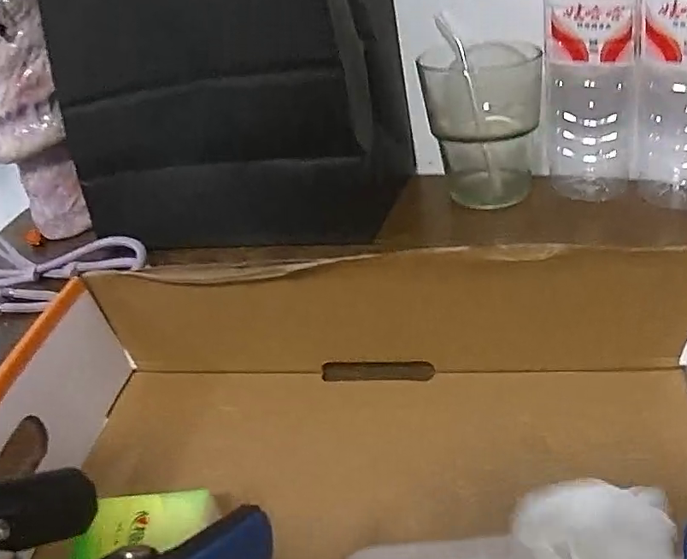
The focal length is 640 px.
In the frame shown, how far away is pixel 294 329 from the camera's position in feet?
1.052

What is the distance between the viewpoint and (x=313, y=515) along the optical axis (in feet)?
0.853

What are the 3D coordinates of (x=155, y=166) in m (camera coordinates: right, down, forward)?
(-0.147, -0.088, 0.471)

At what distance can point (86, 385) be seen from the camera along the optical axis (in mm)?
332

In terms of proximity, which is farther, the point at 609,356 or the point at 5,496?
the point at 609,356

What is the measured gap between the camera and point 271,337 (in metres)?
0.328

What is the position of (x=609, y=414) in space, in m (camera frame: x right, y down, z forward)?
(0.120, 0.061, 0.265)

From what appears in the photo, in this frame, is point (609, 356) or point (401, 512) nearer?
point (401, 512)

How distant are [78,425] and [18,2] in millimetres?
369

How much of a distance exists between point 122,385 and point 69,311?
0.059 meters

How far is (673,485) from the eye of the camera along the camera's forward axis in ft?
0.740

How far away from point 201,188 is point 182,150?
32 millimetres

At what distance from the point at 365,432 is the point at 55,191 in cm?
41.8

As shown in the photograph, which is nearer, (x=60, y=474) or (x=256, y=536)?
(x=256, y=536)

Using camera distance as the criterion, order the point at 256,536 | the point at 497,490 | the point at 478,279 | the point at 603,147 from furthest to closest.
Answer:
the point at 603,147
the point at 478,279
the point at 497,490
the point at 256,536

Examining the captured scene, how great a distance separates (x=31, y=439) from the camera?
28.7cm

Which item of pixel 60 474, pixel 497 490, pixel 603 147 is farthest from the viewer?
pixel 603 147

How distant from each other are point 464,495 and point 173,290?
18.0 centimetres

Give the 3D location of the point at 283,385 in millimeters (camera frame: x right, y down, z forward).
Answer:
(-32, 55, 332)

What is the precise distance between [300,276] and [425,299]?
2.36 inches

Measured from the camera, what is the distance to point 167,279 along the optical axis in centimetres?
32.3

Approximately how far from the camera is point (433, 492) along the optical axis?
0.837ft

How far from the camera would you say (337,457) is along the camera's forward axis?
0.284 m
